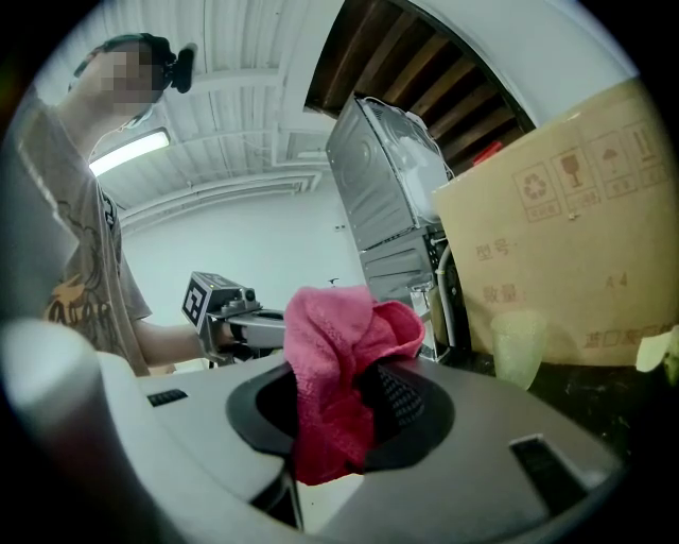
Please determine how far apart the cloth at (337, 367) and pixel (371, 411) are. Roughly 49 millimetres.
Order pixel (227, 341) and the cloth at (337, 367) by distance to the camera: which is closest? The cloth at (337, 367).
What's the camera-distance offset of pixel (257, 270) beyond pixel (371, 411)? Roughly 1977 millimetres.
